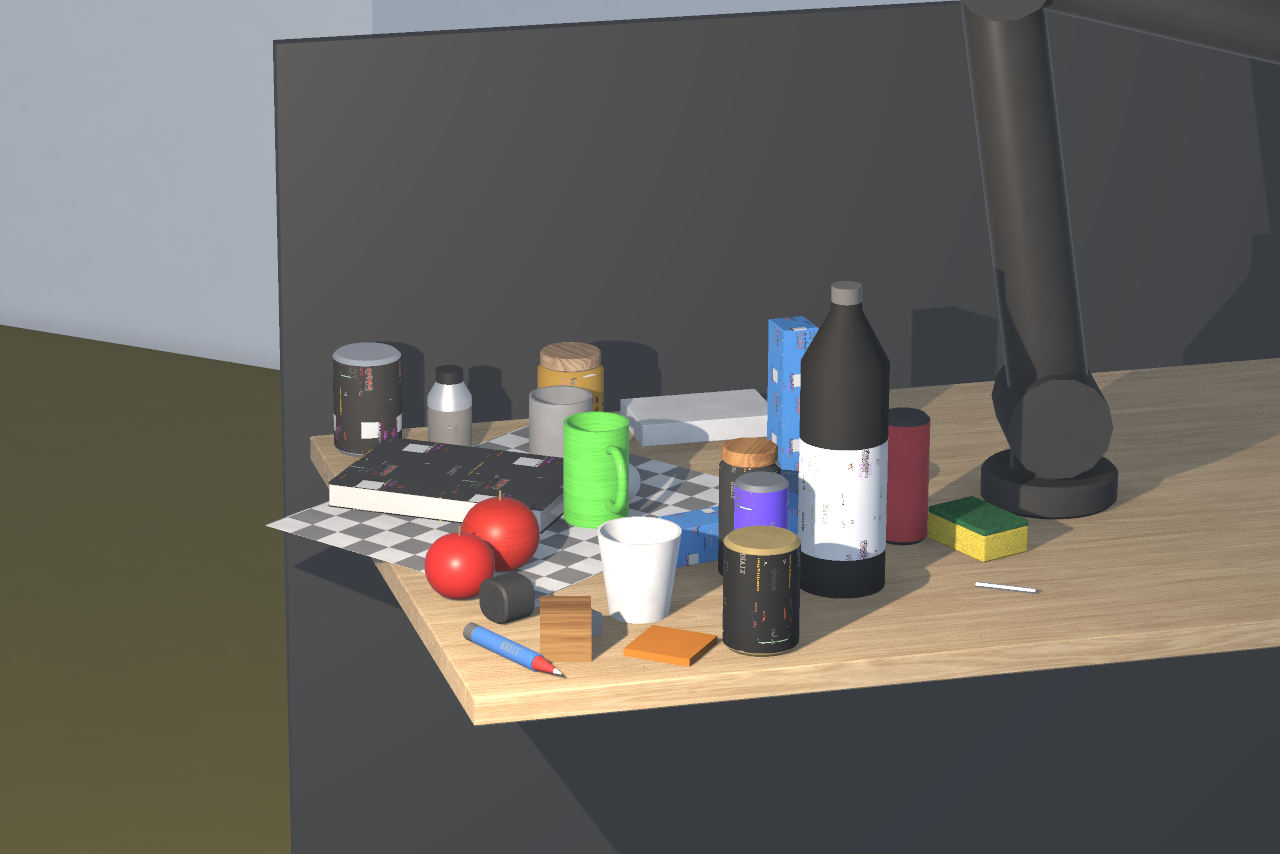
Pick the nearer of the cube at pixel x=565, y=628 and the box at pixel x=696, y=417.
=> the cube
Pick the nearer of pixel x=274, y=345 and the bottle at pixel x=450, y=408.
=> the bottle at pixel x=450, y=408
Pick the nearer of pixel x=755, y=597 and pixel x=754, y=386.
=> pixel x=755, y=597
